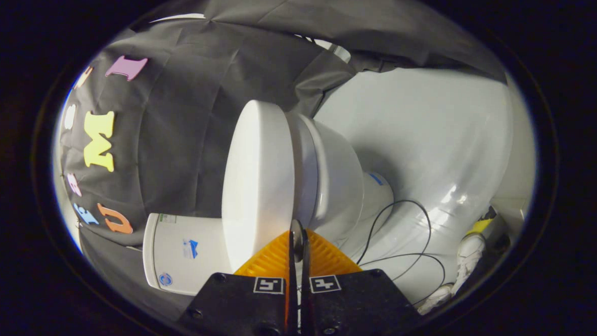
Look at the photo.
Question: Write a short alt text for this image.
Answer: A robot gripper faces a white toilet in front of a dark sheet with colourful letters.

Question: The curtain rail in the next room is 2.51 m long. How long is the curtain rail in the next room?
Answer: 2.51 m

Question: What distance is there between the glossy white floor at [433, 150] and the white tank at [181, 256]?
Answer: 85.8 cm

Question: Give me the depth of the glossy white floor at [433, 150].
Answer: 37.3 cm

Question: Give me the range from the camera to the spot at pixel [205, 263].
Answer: 33.7 cm

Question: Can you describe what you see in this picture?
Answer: A fisheye view past my orange-and-black gripper shows a white toilet on a shiny pale floor, with a black cable beside it and a dark sheet behind it decorated with colourful letters.

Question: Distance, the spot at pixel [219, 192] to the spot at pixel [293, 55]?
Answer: 112.6 cm

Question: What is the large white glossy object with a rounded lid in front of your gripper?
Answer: It is a toilet.

